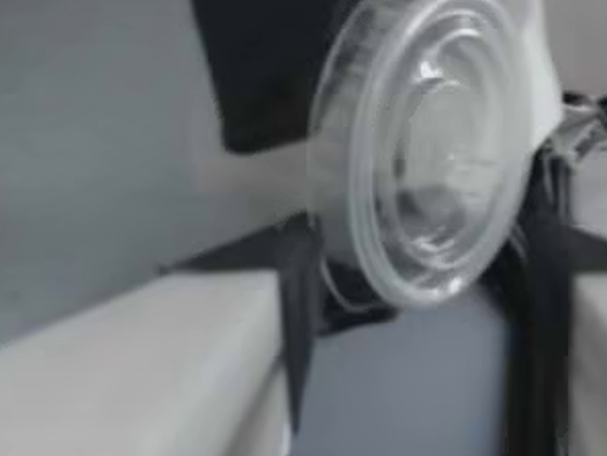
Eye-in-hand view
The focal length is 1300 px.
The camera's distance to the spot at (117,113) comes out to 18in.
From the look of it, the spot at (35,256) is 16in from the camera.
The spot at (25,48) is at a depth of 17in.
